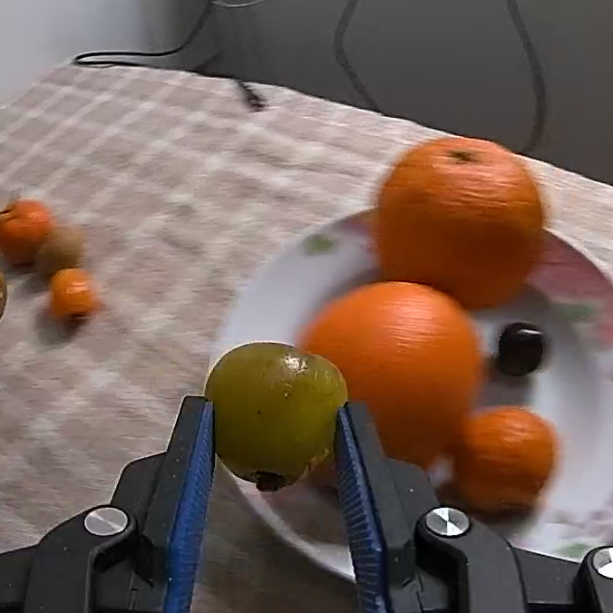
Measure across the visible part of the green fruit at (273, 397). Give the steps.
Actual size ≈ 3.3 cm
Edges: (251, 481), (288, 346)
Size in the image = √((288 - 251)² + (481 - 346)²) = 140 px
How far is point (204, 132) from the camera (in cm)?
37.7
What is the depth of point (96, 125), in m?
0.41
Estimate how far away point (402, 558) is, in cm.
7.4
